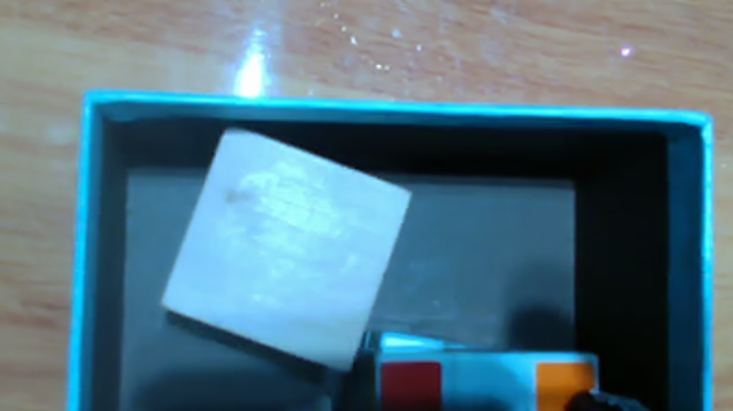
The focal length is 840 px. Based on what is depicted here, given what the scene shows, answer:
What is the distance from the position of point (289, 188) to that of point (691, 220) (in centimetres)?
9.6

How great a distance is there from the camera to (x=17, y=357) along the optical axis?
0.807ft

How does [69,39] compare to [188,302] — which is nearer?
[188,302]

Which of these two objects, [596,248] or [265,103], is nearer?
[265,103]

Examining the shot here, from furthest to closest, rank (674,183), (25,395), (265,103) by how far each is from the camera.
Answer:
(25,395)
(674,183)
(265,103)

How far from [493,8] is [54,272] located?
6.33 inches

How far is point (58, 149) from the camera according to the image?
9.88 inches

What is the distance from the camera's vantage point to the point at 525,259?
269 millimetres

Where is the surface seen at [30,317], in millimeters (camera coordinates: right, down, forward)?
(-101, 34, 247)

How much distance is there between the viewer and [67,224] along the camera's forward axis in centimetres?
25.0

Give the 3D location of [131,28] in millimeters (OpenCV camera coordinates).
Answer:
(-72, -54, 256)

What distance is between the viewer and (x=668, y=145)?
21.8 cm

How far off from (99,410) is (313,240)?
7.0cm

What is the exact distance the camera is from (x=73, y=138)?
0.827 ft

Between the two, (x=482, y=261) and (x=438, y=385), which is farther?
(x=482, y=261)

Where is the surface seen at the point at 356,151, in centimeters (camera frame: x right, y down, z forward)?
(-0.3, -1.5, 23.7)

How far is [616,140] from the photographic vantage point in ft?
0.74

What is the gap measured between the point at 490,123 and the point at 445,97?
6.5 centimetres

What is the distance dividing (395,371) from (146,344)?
90 millimetres

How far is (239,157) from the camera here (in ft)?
0.66

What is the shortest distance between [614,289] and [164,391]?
13.5 cm

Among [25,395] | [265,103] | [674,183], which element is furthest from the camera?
[25,395]

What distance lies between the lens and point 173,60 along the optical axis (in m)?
0.26
